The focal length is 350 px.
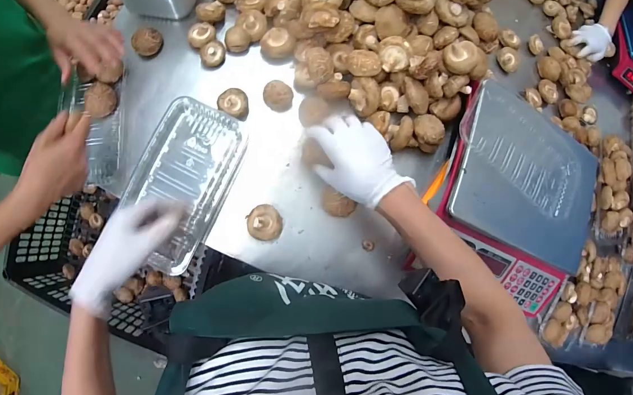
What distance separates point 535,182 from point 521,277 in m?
0.15

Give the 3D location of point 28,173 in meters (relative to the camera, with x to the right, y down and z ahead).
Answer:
(-0.315, -0.016, 0.281)

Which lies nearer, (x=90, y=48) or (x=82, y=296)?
(x=82, y=296)

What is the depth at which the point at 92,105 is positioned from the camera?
432 mm

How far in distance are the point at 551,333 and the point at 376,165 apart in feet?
1.60

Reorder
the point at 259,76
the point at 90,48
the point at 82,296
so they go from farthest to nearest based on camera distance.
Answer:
the point at 259,76 → the point at 90,48 → the point at 82,296

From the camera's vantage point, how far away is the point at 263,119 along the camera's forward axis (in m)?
0.51

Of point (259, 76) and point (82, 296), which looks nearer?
point (82, 296)

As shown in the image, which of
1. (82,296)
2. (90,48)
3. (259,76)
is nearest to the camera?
(82,296)

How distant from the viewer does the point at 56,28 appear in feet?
1.10

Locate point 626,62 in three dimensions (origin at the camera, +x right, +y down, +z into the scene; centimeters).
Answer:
(80.8, -31.6, 56.9)

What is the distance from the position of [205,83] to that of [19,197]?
0.32 metres

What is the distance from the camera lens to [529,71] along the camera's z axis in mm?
594

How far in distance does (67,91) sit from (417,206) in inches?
22.21

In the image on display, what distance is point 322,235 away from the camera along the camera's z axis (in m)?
0.51

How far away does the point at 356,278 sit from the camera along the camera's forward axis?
20.46 inches

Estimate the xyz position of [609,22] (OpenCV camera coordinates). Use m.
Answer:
(0.731, -0.401, 0.537)

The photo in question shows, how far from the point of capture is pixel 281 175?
1.666ft

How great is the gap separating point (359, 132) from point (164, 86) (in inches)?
12.34

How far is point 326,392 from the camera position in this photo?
0.666 ft

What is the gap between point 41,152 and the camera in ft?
0.97

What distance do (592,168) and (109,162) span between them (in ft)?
2.65
